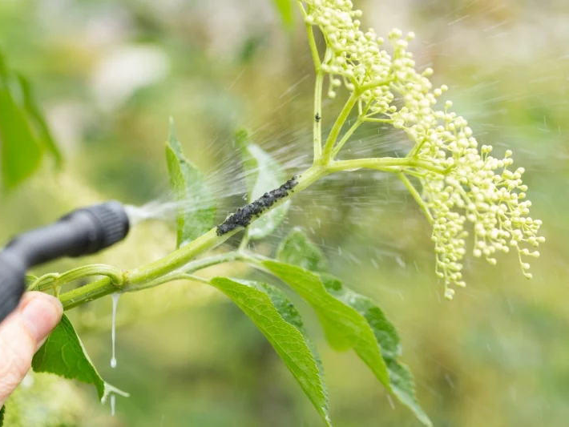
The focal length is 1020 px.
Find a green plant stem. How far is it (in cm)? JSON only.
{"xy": [213, 240], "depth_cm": 31.5}
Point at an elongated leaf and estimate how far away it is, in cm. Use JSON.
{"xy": [364, 307], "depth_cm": 36.7}
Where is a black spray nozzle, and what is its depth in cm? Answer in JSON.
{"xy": [14, 263], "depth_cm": 29.2}
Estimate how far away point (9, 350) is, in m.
0.287
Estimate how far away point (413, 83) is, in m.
0.301
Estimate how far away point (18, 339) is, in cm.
29.0
